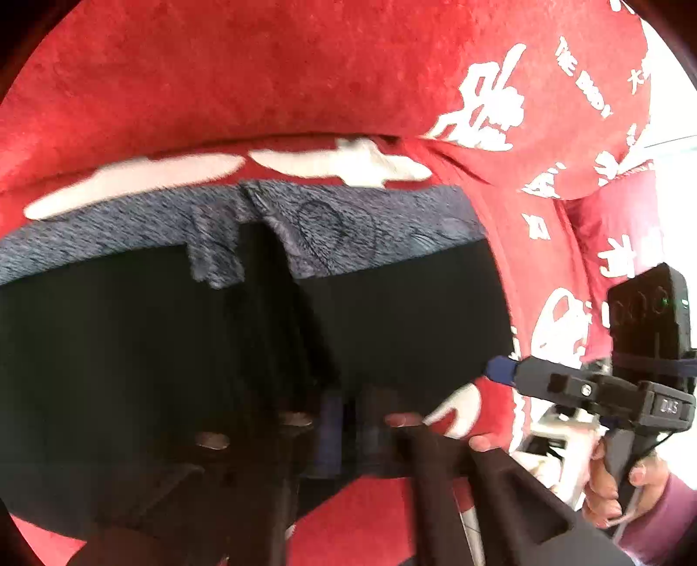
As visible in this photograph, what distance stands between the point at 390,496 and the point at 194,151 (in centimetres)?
30.1

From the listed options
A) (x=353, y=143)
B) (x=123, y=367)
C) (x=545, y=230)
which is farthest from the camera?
(x=545, y=230)

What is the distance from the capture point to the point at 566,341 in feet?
1.44

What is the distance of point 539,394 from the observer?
0.10 metres

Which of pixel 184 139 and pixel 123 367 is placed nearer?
pixel 123 367

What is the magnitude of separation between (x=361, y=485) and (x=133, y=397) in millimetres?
162

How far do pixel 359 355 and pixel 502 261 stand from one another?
0.31 meters

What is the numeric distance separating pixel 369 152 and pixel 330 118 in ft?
0.21

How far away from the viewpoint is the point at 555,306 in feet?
1.39

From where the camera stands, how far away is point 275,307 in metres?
0.14

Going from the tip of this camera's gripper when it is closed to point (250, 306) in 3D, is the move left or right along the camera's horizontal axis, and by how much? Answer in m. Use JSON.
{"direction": "left", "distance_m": 0.055}

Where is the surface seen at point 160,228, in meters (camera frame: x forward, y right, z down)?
(0.120, -0.106, -0.038)

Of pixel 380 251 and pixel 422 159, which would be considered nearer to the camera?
pixel 380 251

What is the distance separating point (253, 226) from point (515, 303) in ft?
1.23

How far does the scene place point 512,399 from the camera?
0.931 ft

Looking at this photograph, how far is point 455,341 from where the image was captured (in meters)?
0.20

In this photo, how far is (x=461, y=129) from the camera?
22.7cm

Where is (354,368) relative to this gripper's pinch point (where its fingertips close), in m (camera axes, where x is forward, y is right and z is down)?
(0.027, 0.003, 0.009)

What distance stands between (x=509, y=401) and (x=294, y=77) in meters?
0.39

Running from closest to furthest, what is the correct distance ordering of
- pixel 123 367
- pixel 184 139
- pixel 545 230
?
pixel 123 367 < pixel 184 139 < pixel 545 230

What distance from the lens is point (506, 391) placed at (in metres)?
0.28

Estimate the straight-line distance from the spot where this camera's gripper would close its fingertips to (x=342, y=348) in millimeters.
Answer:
26

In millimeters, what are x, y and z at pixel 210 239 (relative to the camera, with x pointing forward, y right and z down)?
(135, -78, -32)

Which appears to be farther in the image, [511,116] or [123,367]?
[511,116]

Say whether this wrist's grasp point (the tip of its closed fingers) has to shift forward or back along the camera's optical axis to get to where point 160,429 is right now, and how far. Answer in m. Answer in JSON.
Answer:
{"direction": "back", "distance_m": 0.025}

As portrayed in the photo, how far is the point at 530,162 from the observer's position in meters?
0.34

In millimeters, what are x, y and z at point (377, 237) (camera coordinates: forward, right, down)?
(188, 20, -42)
